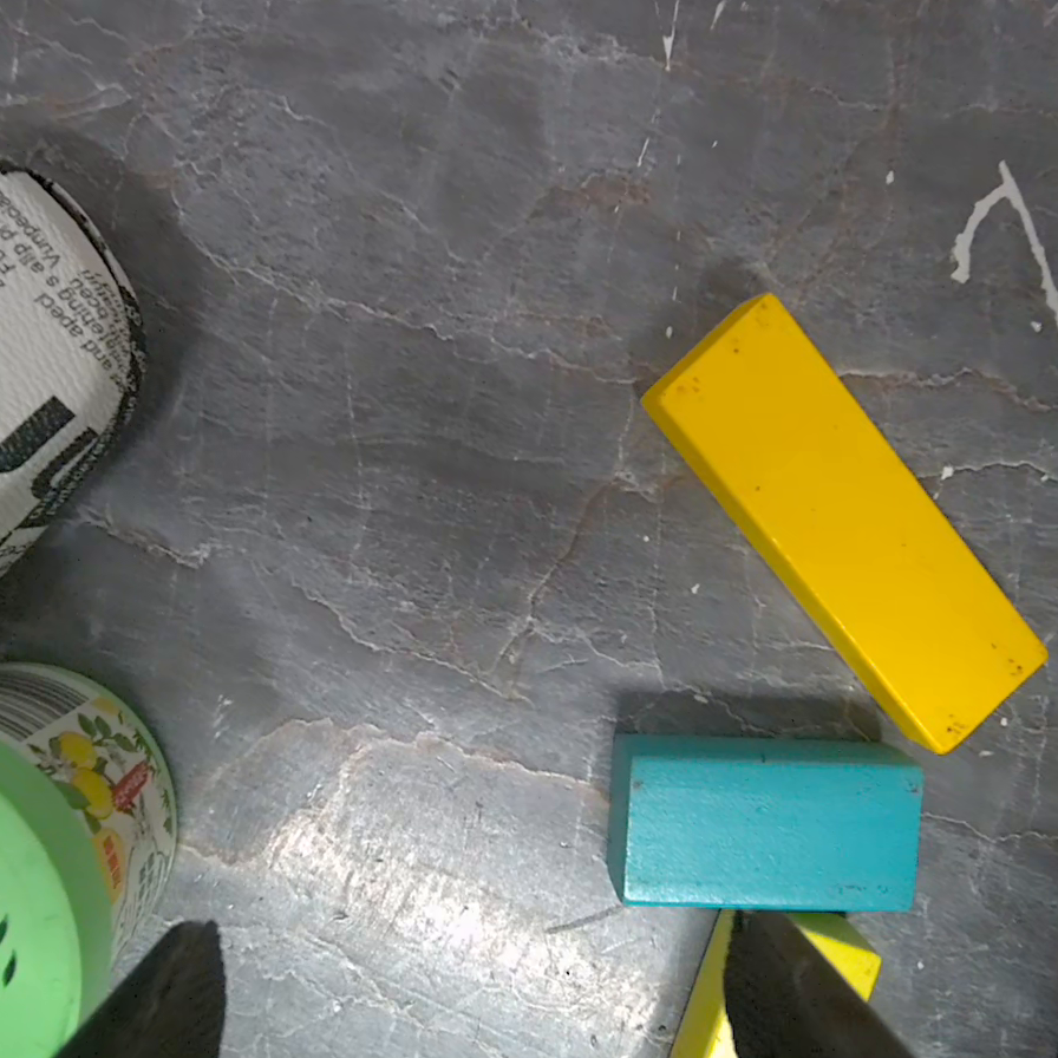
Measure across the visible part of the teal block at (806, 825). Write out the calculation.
Physical size ≈ 6.3 cm
Edge pixels: (611, 819), (919, 829)
Size in the image = √((919 − 611)² + (829 − 819)²) = 308 px
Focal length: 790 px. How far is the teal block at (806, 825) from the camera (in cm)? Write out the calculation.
Depth = focal length × physical size / size in the image = 790 × 6.3 / 308 = 16.2 cm
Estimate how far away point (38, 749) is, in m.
0.130
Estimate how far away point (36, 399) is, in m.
0.128
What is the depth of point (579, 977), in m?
0.174
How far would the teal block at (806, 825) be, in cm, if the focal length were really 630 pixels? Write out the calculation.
Depth = focal length × physical size / size in the image = 630 × 6.3 / 308 = 12.9 cm
